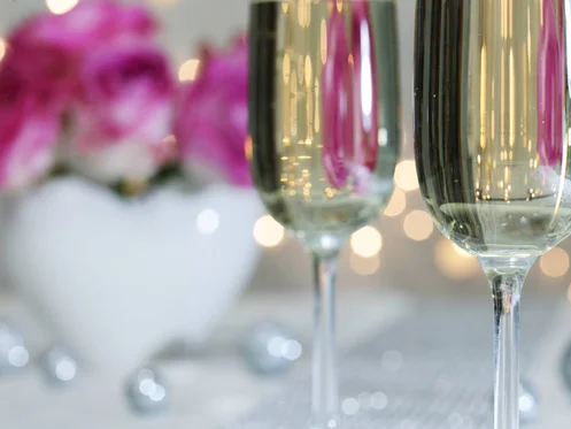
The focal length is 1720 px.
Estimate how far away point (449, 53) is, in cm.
53.6
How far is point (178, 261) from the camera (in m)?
0.772
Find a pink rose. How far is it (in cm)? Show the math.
Position in the image: (217, 116)
Opposite edges: (213, 177), (234, 39)
Size in the image = √((234 − 213)² + (177 − 39)²) = 140 px
Actual size ≈ 6.2 cm
Distance = focal length × actual size ÷ size in the image = 1720 × 6.2 ÷ 140 = 76.2 cm
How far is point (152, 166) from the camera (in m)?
0.762
